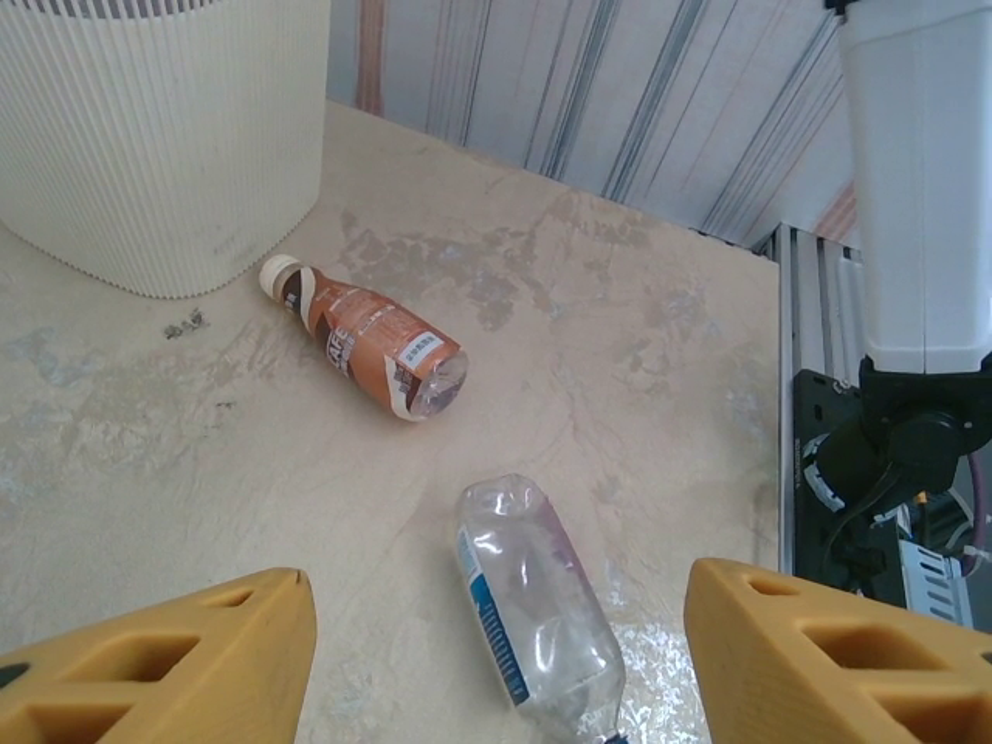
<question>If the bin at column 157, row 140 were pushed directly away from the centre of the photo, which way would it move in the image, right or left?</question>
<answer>left</answer>
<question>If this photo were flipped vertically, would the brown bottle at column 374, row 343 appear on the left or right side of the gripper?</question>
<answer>left</answer>
